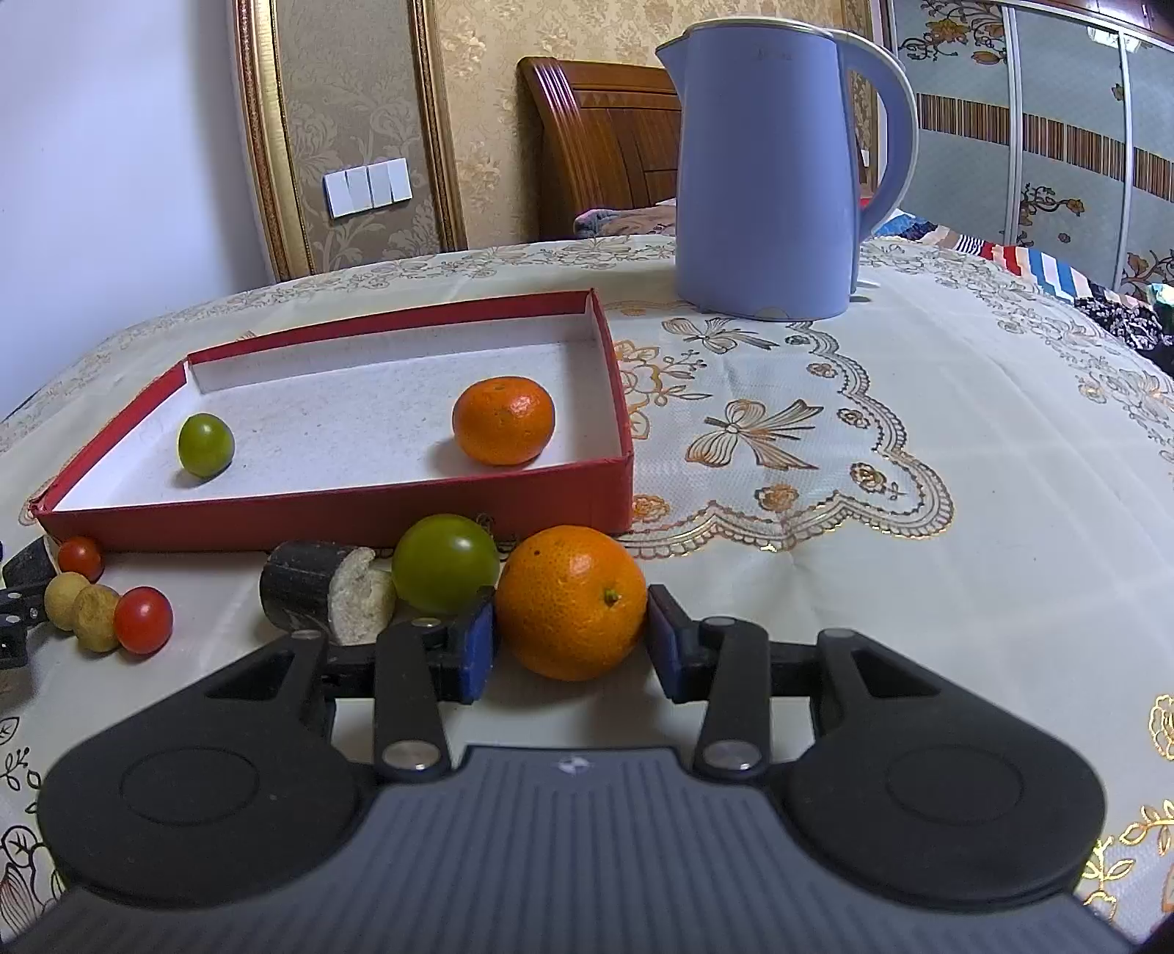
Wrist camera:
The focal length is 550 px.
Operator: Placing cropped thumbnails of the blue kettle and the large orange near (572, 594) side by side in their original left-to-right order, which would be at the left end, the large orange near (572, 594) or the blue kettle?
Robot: the large orange
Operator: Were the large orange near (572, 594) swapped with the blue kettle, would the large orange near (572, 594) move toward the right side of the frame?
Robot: yes
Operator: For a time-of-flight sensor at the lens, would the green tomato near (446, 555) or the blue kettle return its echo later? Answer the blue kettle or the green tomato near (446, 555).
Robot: the blue kettle
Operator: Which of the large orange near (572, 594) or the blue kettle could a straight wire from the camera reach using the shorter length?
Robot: the large orange
